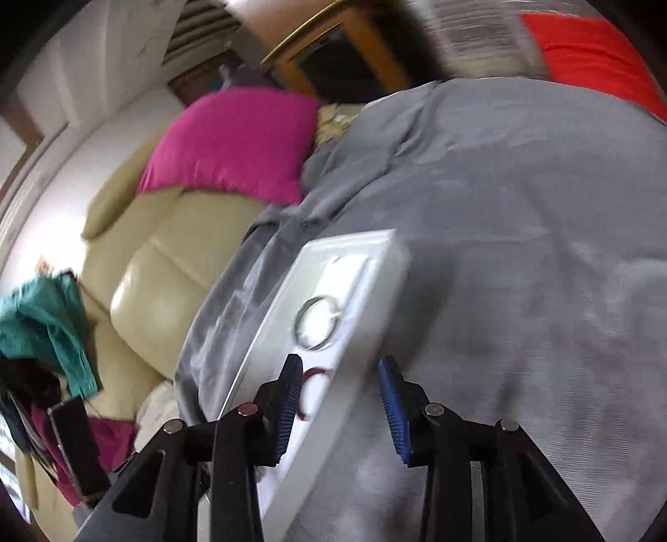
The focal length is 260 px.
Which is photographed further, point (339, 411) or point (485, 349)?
point (339, 411)

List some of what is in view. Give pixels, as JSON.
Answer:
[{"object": "silver bangle", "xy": [319, 323]}, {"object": "red bangle", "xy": [311, 377]}]

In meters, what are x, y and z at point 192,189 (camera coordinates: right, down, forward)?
(-0.339, -0.245, 0.493)

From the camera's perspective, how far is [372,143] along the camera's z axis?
1.430 ft

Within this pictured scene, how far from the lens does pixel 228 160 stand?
0.409 metres

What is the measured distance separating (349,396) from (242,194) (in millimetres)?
480

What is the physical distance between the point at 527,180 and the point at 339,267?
26.7cm

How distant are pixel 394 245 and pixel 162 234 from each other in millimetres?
507

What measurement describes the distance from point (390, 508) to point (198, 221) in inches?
22.37

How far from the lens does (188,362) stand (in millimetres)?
427

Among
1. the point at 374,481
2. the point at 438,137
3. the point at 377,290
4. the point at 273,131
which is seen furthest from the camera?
the point at 273,131

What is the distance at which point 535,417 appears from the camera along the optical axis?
0.112m

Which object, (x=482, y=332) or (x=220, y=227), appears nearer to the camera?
(x=482, y=332)

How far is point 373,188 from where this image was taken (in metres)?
0.413

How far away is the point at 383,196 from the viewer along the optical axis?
0.375 m

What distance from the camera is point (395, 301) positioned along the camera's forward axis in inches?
9.22

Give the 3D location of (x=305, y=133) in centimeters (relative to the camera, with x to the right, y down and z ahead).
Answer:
(-7.3, -36.7, 49.9)

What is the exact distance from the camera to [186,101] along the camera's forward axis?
2.723 metres
